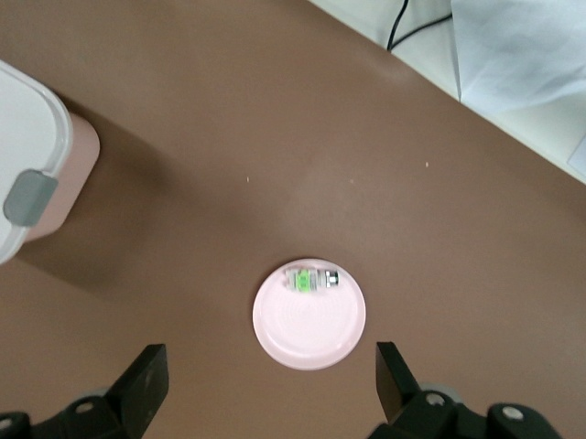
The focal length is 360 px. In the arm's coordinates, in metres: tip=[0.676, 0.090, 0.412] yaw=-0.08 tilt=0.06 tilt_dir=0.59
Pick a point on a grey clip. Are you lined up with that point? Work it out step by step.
Grey clip: at (28, 197)
Where the gripper would land: (274, 237)
Gap right in the picture ≈ -0.275 m
Gap up in the picture ≈ 0.072 m
Picture right, in the arm's axes = (cos(yaw), sin(yaw)) = (cos(-0.08), sin(-0.08)) = (0.997, -0.080)
Picture up, in the arm's axes = (-sin(yaw), cos(yaw)) = (0.080, 0.997)
Move = gap right × picture right + gap up × picture up = -0.275 × (0.997, -0.080) + 0.072 × (0.080, 0.997) = (-0.268, 0.094) m
New position = tip + move = (0.676, 0.090) + (-0.268, 0.094) = (0.408, 0.184) m
Length of the move = √((-0.268)² + 0.094²) = 0.284 m
Lined up (within 0.02 m)? 0.284 ≥ 0.02, so no
